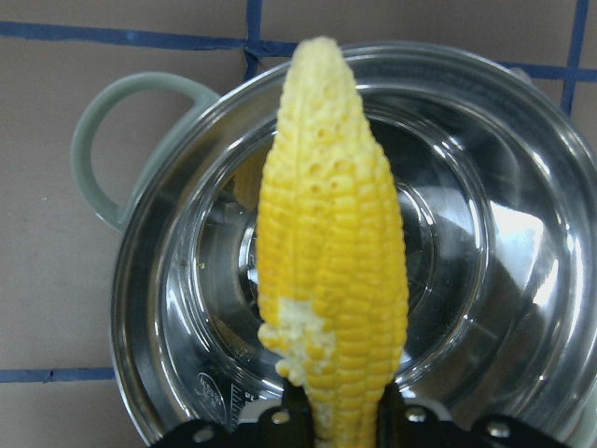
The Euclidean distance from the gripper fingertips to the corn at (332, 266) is 5.7 cm.
